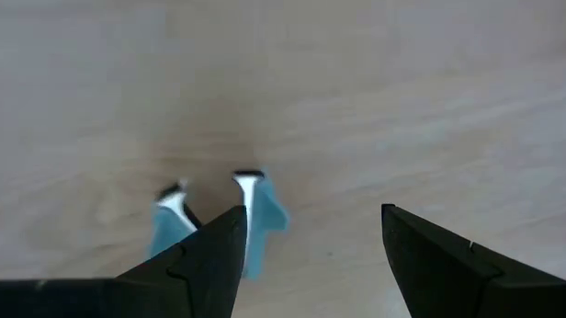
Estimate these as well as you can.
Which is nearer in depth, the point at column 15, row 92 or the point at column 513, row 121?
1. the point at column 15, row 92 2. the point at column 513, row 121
1
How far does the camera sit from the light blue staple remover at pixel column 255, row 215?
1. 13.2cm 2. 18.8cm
1
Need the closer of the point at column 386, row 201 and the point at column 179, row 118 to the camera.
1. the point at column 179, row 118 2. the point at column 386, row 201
1
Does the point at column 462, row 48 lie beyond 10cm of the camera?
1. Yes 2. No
1
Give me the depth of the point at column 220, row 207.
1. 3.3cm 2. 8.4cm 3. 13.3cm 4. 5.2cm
3
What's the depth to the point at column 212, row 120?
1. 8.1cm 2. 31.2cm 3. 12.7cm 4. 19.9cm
3
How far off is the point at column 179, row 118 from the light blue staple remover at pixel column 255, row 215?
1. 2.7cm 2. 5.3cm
2
